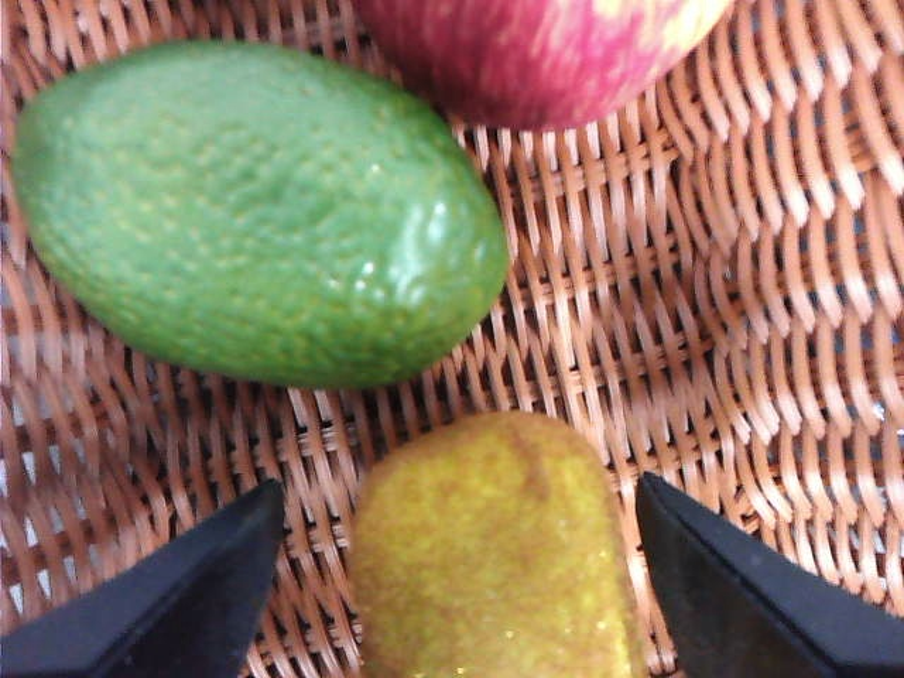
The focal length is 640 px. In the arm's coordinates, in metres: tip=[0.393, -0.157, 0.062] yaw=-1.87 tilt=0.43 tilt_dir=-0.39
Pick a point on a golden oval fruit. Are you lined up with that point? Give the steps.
Golden oval fruit: at (488, 551)
Going straight down, the gripper lands at: (467, 494)
Offset right in the picture ~ 0.003 m
Offset up in the picture ~ -0.005 m
Picture right, in the arm's axes = (cos(yaw), sin(yaw)) = (cos(-1.87), sin(-1.87)) = (-0.295, -0.956)
Picture up, in the arm's axes = (-sin(yaw), cos(yaw)) = (0.956, -0.295)
Move = offset right * picture right + offset up * picture up = 0.003 * (-0.295, -0.956) + (-0.005) * (0.956, -0.295) = (-0.006, -0.001) m
Target = tip + move = (0.393, -0.157) + (-0.006, -0.001) = (0.387, -0.158) m
Length of the move = sqrt((-0.006)**2 + (-0.001)**2) = 0.006 m
Lined up (within 0.02 m)? 0.006 < 0.02, so yes
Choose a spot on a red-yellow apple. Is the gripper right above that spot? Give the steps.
Red-yellow apple: at (537, 50)
Going straight down, the gripper lands at: (467, 494)
Offset right in the picture ~ 0.010 m
Offset up in the picture ~ 0.070 m
Picture right, in the arm's axes = (cos(yaw), sin(yaw)) = (cos(-1.87), sin(-1.87)) = (-0.295, -0.956)
Picture up, in the arm's axes = (-sin(yaw), cos(yaw)) = (0.956, -0.295)
Move = offset right * picture right + offset up * picture up = 0.010 * (-0.295, -0.956) + 0.070 * (0.956, -0.295) = (0.064, -0.030) m
Target = tip + move = (0.393, -0.157) + (0.064, -0.030) = (0.457, -0.187) m
Length of the move = sqrt(0.064**2 + (-0.030)**2) = 0.071 m
Lined up (within 0.02 m)? 0.071 >= 0.02, so no
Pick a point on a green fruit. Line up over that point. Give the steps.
Green fruit: at (260, 212)
Going straight down, the gripper lands at: (467, 494)
Offset right in the picture ~ -0.031 m
Offset up in the picture ~ 0.046 m
Picture right, in the arm's axes = (cos(yaw), sin(yaw)) = (cos(-1.87), sin(-1.87)) = (-0.295, -0.956)
Picture up, in the arm's axes = (-sin(yaw), cos(yaw)) = (0.956, -0.295)
Move = offset right * picture right + offset up * picture up = -0.031 * (-0.295, -0.956) + 0.046 * (0.956, -0.295) = (0.053, 0.016) m
Target = tip + move = (0.393, -0.157) + (0.053, 0.016) = (0.446, -0.141) m
Length of the move = sqrt(0.053**2 + 0.016**2) = 0.055 m
Lined up before moving (within 0.02 m)? 0.055 >= 0.02, so no
